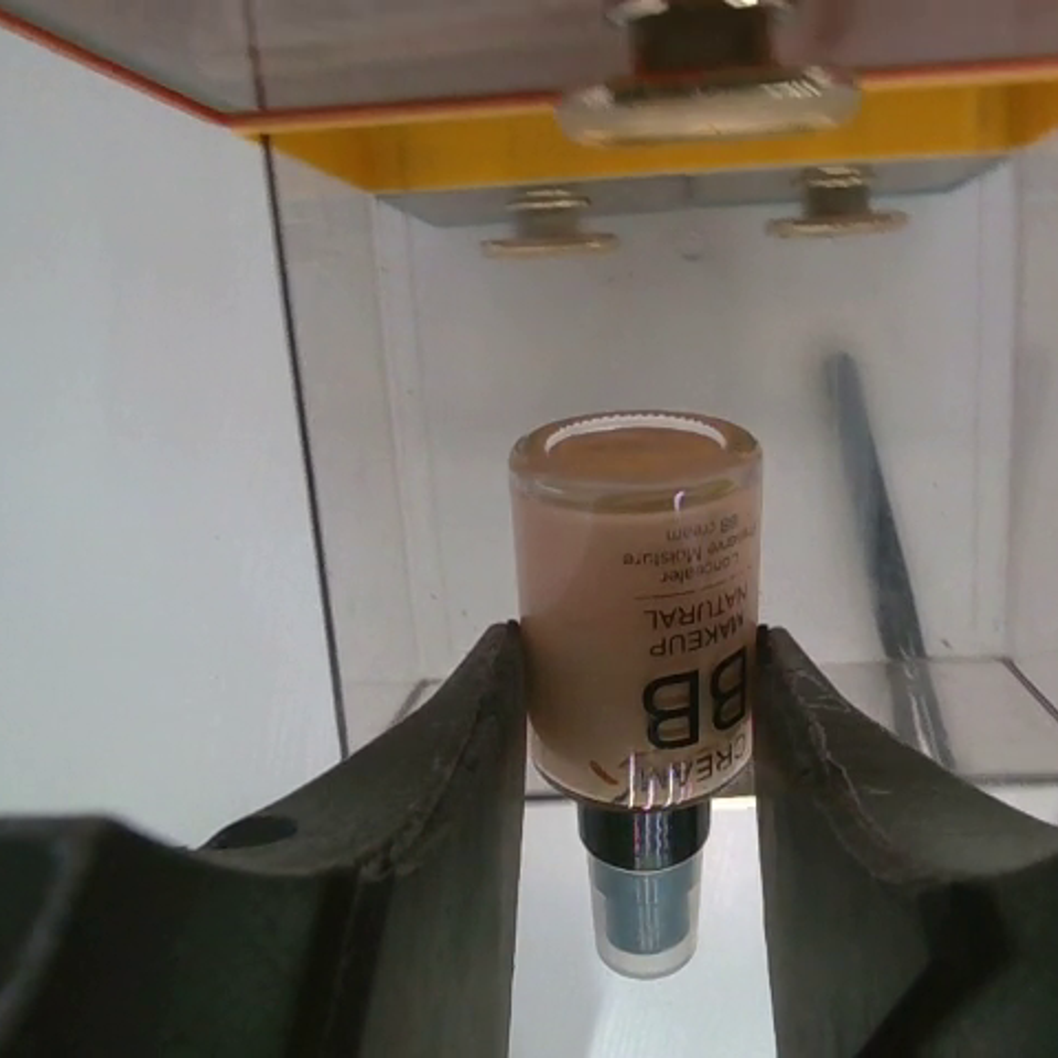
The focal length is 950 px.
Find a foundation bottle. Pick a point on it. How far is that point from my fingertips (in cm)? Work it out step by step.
Where the fingertips would meet: pixel (644, 646), depth: about 14.9 cm
Foundation bottle: pixel (633, 483), depth: about 13.0 cm
Ahead = object depth - fingertip depth = 13.0 - 14.9 = -1.9 cm
Right of the fingertips: about -0.1 cm
Down from the fingertips: about -2.5 cm
Straight-line distance = sqrt(ahead^2 + right^2 + down^2) = sqrt((-1.9)^2 + (-0.1)^2 + (-2.5)^2) = 3.1 cm
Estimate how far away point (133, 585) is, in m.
0.339
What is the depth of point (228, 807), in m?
0.354
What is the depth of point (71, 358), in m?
0.324
